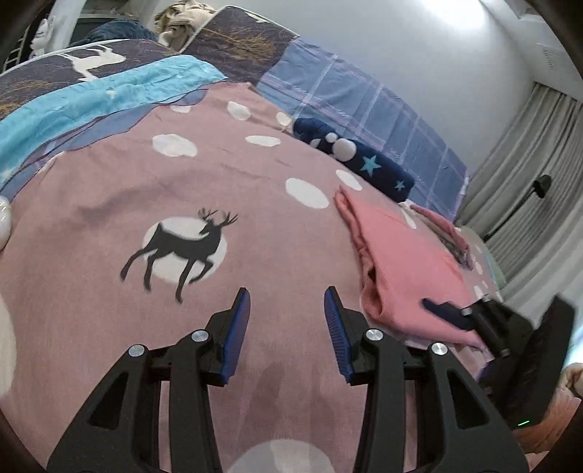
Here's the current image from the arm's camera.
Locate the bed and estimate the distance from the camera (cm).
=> (109, 233), 12.8 centimetres
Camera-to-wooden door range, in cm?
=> I can't find the wooden door in this picture.
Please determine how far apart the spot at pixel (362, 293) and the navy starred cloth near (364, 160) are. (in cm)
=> Approximately 42.5 centimetres.
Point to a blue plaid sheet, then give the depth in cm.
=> (364, 102), 98.0 centimetres
